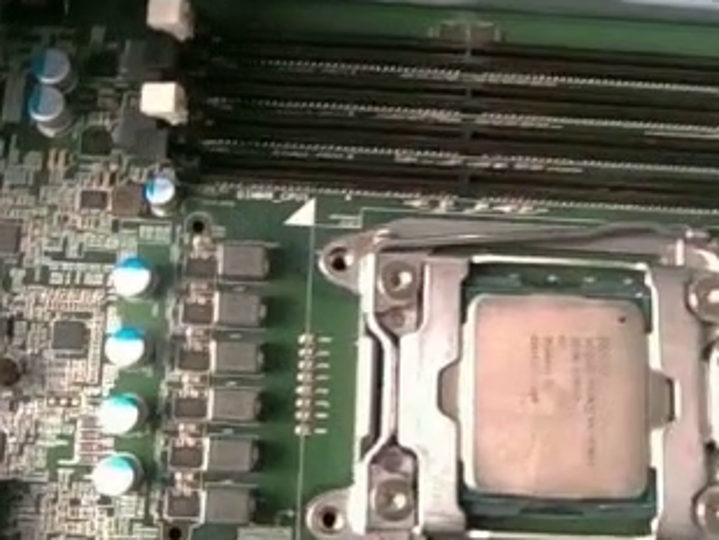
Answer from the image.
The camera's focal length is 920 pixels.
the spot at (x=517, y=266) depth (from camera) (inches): 8.1
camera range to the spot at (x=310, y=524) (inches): 7.7
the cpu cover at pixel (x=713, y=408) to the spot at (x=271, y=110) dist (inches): 4.6
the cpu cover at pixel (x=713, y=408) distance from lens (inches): 7.9
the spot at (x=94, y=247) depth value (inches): 8.0
